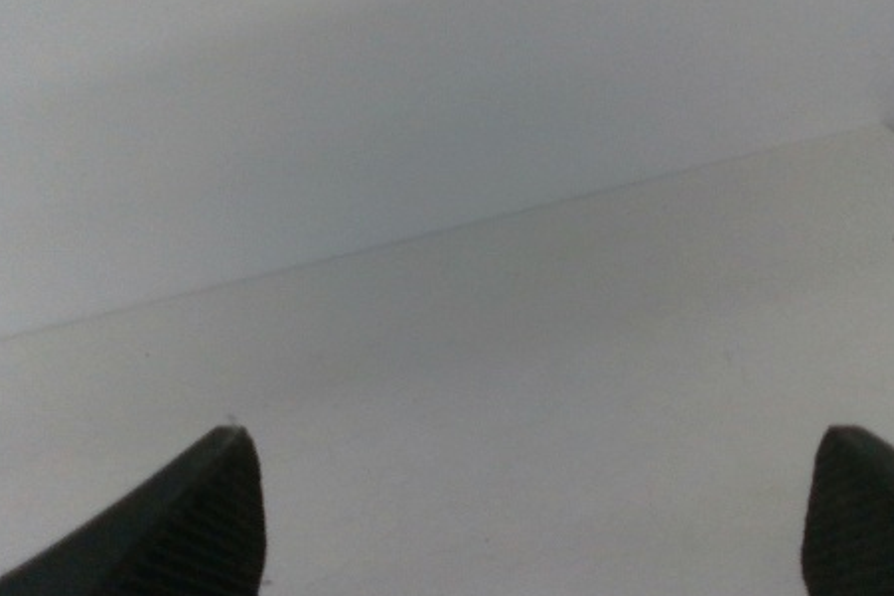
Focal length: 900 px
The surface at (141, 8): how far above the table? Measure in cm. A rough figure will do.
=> 21 cm.
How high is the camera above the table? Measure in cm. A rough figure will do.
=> 27 cm.
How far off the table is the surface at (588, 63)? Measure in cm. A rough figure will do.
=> 10 cm.
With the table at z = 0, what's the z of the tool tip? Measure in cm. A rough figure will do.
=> 19 cm.
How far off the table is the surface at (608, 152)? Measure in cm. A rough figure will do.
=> 3 cm.
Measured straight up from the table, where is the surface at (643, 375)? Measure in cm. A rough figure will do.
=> 0 cm.
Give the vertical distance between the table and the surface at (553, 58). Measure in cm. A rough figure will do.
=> 11 cm.
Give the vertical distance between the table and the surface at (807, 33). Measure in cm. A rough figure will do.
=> 8 cm.
